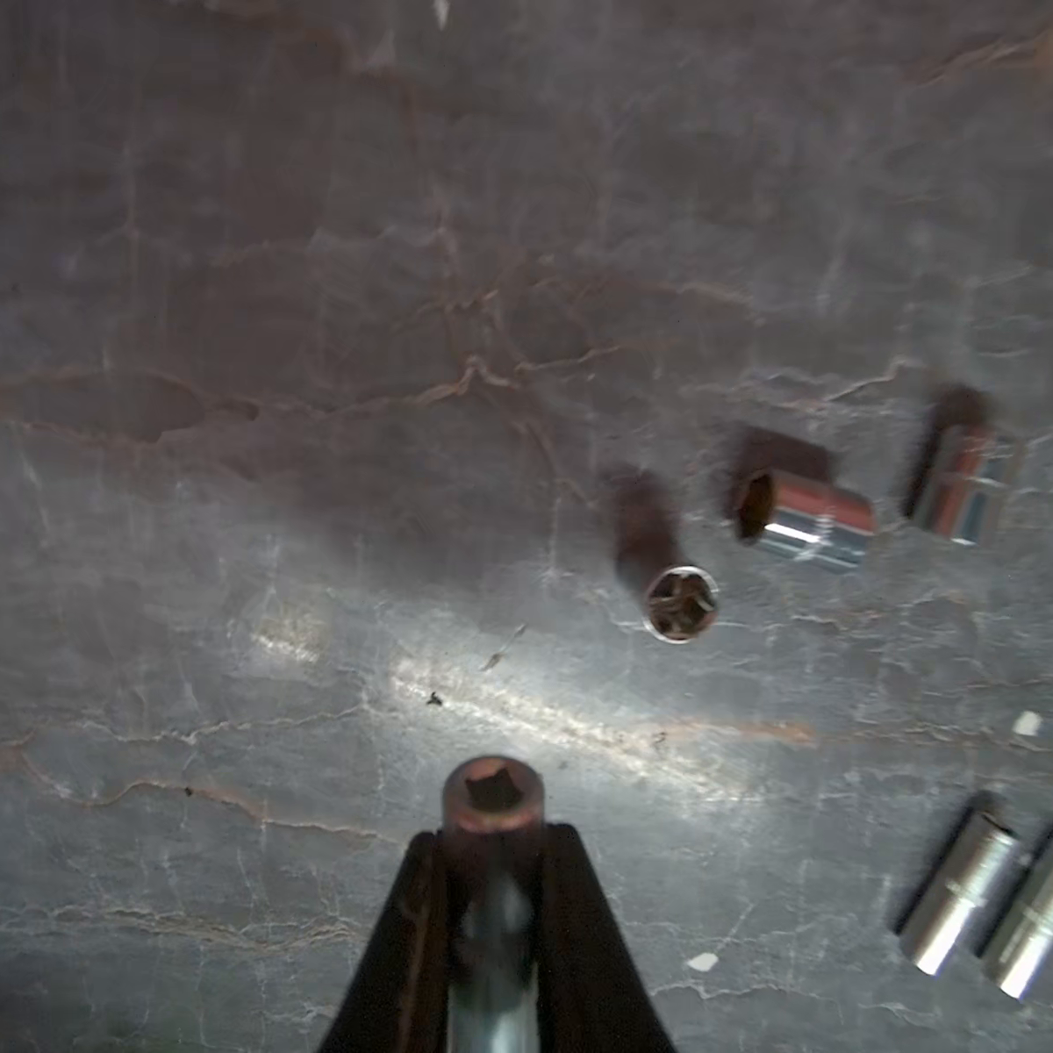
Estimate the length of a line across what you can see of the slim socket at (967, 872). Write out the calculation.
True size ≈ 4.7 cm
Edges: (913, 962), (998, 824)
Size in the image = √((998 - 913)² + (962 - 824)²) = 162 px
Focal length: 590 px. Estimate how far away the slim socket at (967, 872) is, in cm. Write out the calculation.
Depth = focal length · true size / size in the image = 590 · 4.7 / 162 = 17.1 cm
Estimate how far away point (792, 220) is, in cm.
14.1
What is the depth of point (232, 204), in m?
0.138
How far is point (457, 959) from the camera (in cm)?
7.0
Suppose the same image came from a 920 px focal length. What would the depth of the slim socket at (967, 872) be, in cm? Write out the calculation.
Depth = focal length · true size / size in the image = 920 · 4.7 / 162 = 26.7 cm
